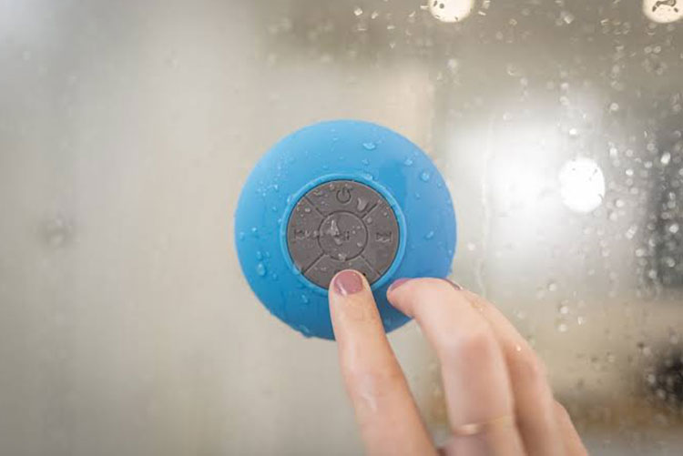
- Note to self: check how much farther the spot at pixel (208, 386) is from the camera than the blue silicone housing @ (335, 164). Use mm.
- 165 millimeters
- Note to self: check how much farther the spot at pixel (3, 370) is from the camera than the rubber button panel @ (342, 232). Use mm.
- 166 millimeters
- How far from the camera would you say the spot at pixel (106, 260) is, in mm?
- 599 millimeters
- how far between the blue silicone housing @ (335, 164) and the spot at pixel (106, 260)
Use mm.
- 217 millimeters
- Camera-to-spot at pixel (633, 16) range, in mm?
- 598 millimeters
